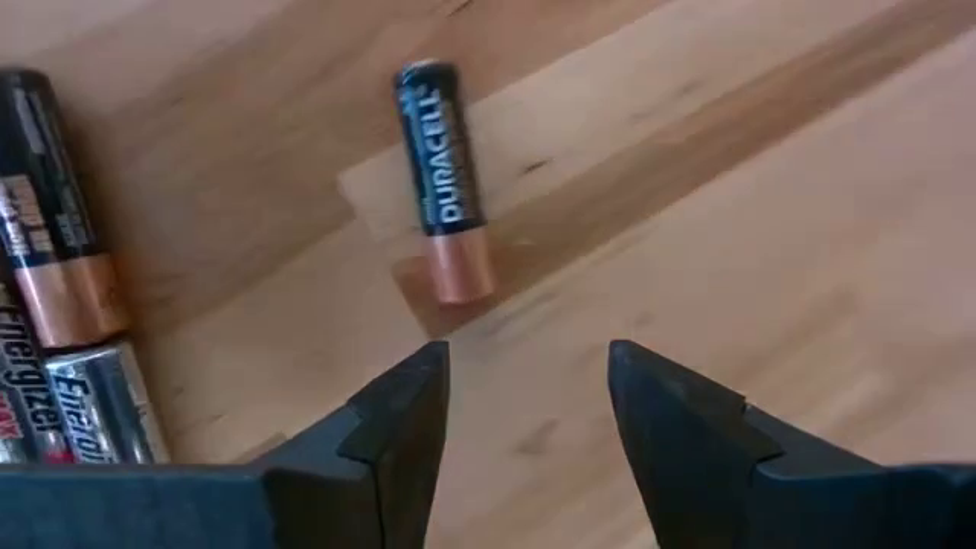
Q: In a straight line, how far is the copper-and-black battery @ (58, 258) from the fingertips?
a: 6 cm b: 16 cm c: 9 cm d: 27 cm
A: c
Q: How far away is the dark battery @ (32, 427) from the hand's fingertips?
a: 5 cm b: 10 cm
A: b
